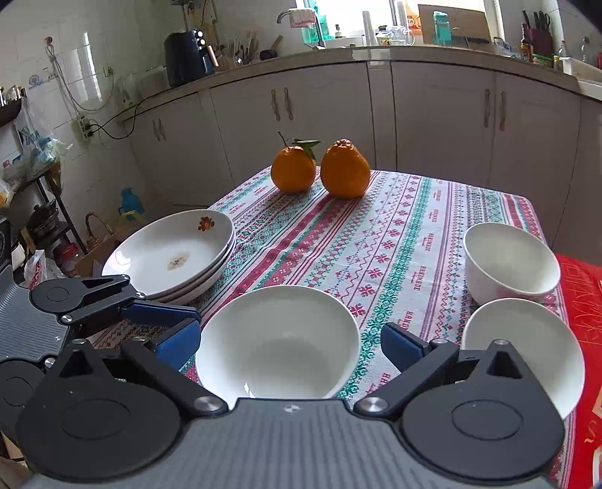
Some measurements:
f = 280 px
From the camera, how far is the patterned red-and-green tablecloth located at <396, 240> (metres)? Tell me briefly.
Its depth is about 0.335 m.
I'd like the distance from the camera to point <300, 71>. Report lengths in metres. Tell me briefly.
It's 0.913 m away.
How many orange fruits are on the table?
Two
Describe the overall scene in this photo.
A dark gripper reaches toward a table covered with a patterned cloth, which holds white bowls, a stack of plates and two orange fruits. Behind it is a kitchen with pale cabinets, a curved countertop and white tiled walls. Various kitchen items sit on the counter, and cluttered shelving stands at the left.
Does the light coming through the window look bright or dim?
It looks bright, with the window nearly washed out to white.
